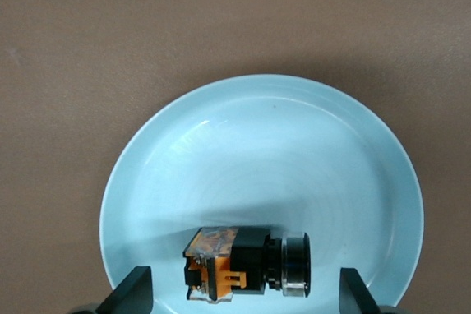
From the end effector fingertips to the switch @ x=246, y=261 it is 0.5 in.
